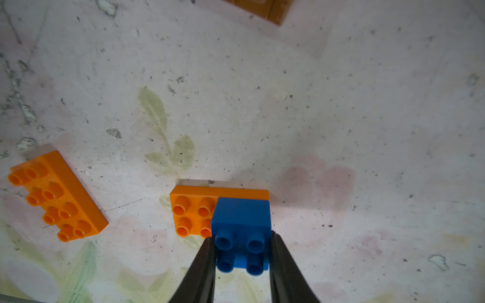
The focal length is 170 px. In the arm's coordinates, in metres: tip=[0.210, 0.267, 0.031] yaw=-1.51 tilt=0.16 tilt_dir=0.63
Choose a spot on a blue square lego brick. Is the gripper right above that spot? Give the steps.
Blue square lego brick: pixel (241, 222)
Going straight down, the gripper lands at: (241, 245)
Gap right in the image ≈ 0.001 m
Gap up in the image ≈ 0.018 m
Image right, in the arm's axes = (cos(yaw), sin(yaw)) = (cos(-1.51), sin(-1.51)) = (0.061, -0.998)
Image up, in the arm's axes = (-sin(yaw), cos(yaw)) = (0.998, 0.061)
Move = gap right × image right + gap up × image up = 0.001 × (0.061, -0.998) + 0.018 × (0.998, 0.061) = (0.018, 0.000) m
New position = tip + move = (0.210, 0.267) + (0.018, 0.000) = (0.228, 0.267) m
Distance to move = √(0.018² + 0.000²) = 0.018 m
Lined up (within 0.02 m)? 0.018 < 0.02, so yes
